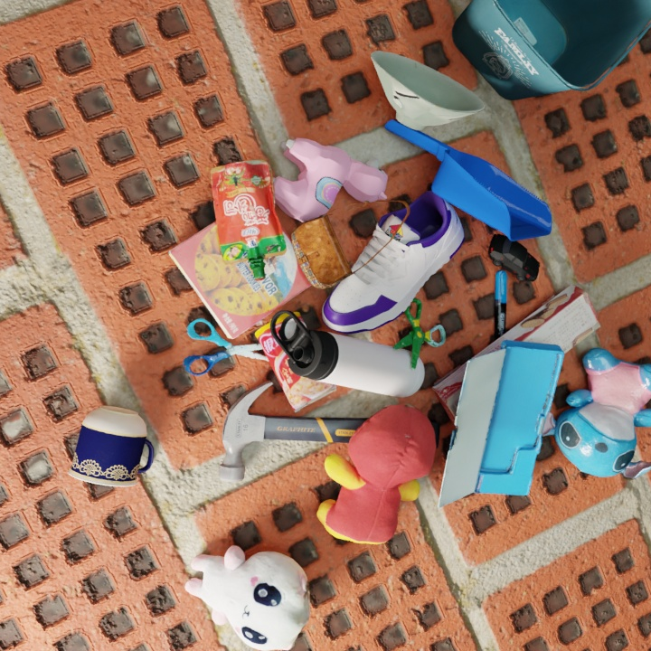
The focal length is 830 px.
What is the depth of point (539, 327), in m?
1.22
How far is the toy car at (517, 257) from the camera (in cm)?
123.1
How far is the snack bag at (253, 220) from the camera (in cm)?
108.2
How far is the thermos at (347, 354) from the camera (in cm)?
111.6
